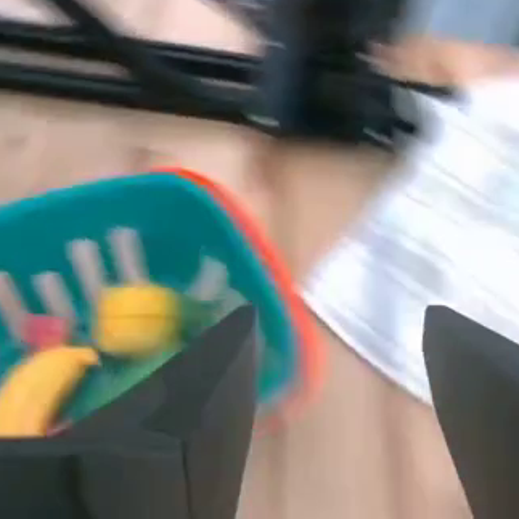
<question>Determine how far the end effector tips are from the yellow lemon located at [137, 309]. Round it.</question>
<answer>25 cm</answer>
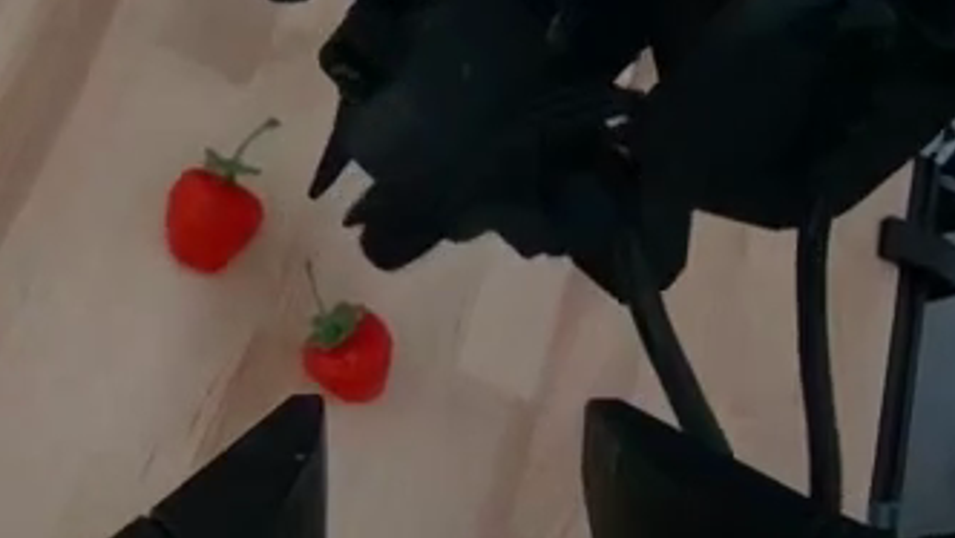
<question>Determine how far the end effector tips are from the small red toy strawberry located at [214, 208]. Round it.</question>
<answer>29 cm</answer>
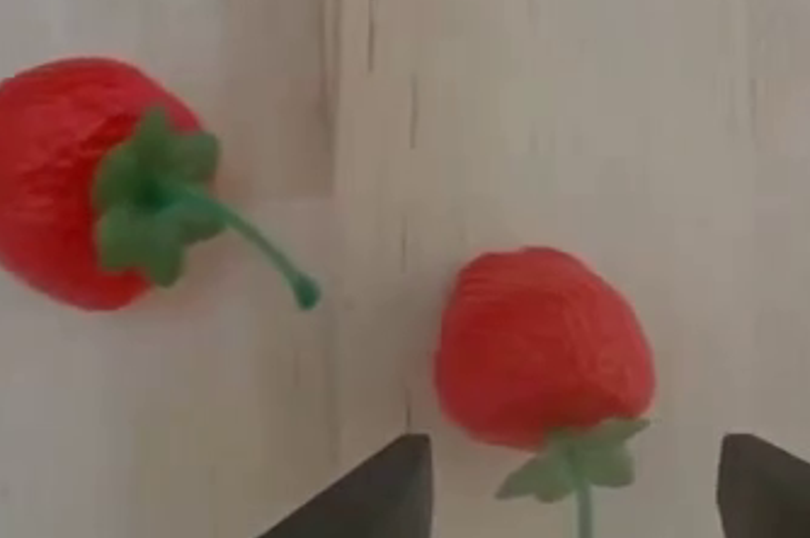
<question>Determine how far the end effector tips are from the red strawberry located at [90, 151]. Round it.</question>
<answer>9 cm</answer>
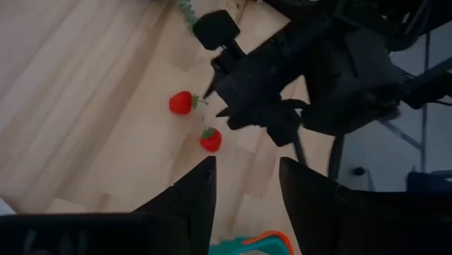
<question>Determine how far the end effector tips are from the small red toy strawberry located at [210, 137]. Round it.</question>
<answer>28 cm</answer>
